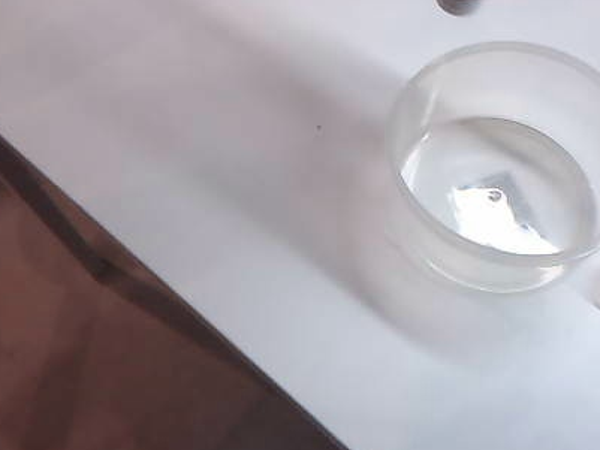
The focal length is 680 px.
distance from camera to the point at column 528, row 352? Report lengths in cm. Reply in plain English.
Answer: The depth of the point at column 528, row 352 is 41.0 cm.
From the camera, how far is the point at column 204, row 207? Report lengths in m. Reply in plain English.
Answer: From where the picture was taken, the point at column 204, row 207 is about 0.473 m away.
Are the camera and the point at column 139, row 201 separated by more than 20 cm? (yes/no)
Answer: Yes.
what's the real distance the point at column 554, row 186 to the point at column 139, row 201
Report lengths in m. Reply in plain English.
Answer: The 3D distance between the point at column 554, row 186 and the point at column 139, row 201 comes to 0.286 m.
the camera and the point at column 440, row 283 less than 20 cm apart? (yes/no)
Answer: No.
